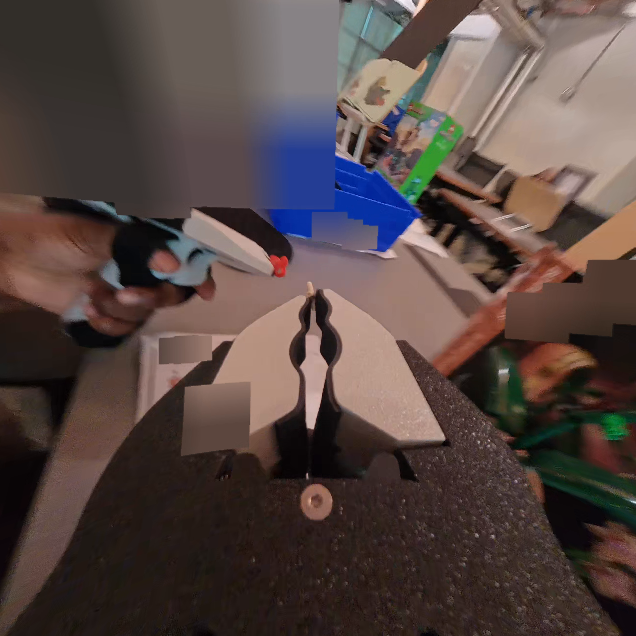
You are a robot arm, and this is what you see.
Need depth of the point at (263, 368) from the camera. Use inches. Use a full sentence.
The point at (263, 368) sits 3.3 in from the camera.

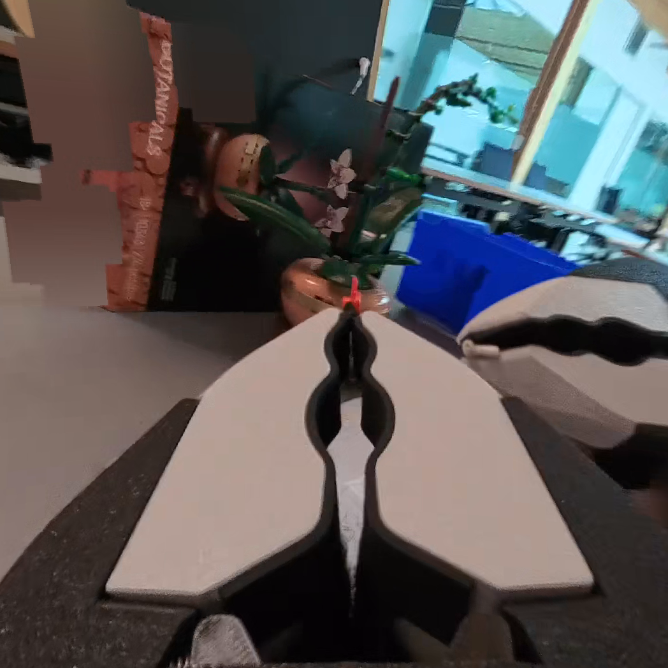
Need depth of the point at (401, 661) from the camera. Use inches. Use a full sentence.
The point at (401, 661) sits 6.6 in from the camera.

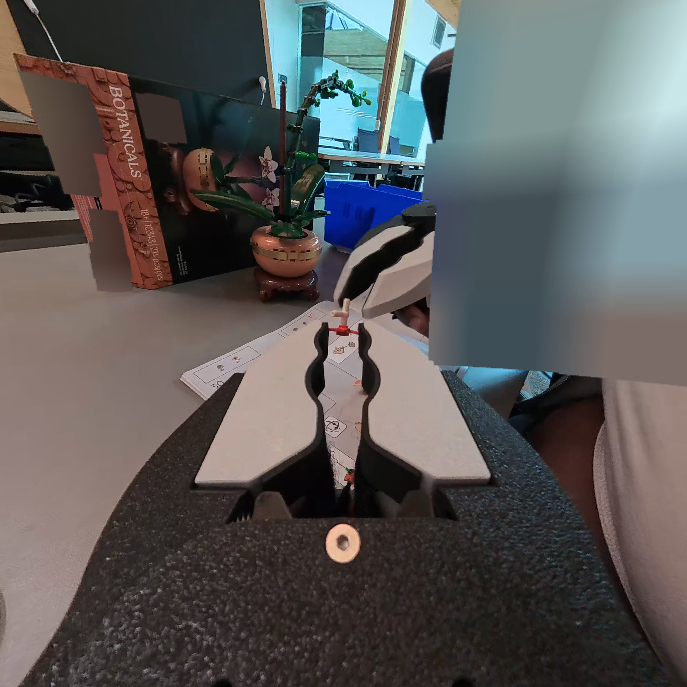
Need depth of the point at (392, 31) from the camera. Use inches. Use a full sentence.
The point at (392, 31) sits 142.9 in from the camera.

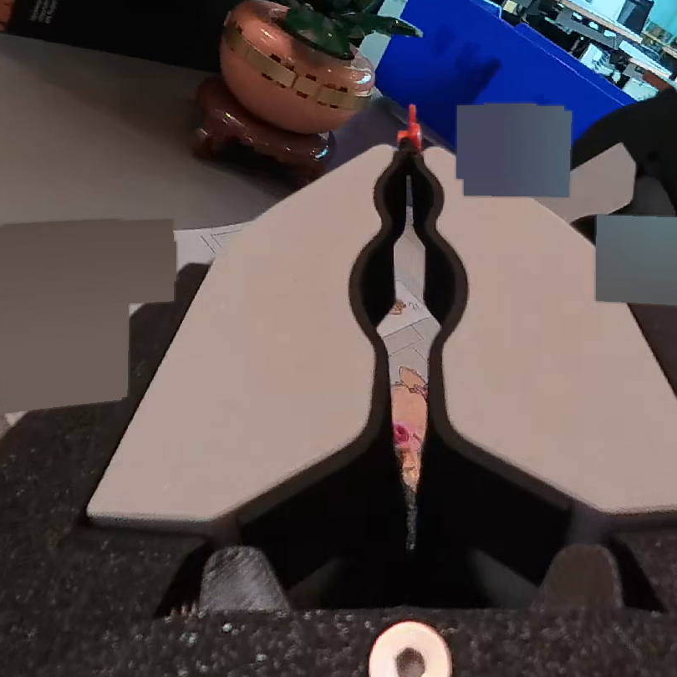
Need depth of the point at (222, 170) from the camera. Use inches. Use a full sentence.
The point at (222, 170) sits 13.1 in from the camera.

